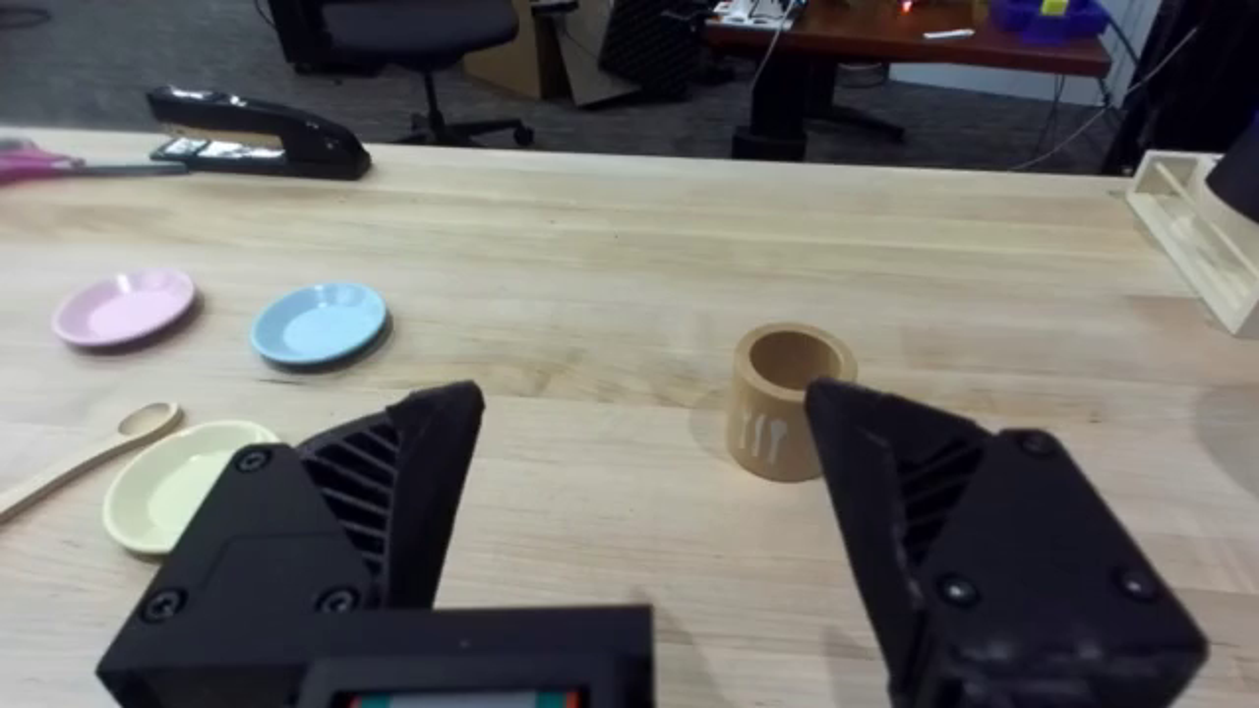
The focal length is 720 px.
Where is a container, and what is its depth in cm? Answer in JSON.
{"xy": [789, 402], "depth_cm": 32.8}
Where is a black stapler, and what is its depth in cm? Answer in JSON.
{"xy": [258, 130], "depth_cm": 59.6}
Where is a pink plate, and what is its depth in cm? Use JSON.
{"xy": [124, 311], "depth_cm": 45.8}
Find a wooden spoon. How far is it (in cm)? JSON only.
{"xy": [81, 463], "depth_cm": 36.2}
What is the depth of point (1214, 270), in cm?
49.5
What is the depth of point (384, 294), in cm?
48.1
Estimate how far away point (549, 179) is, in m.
0.61
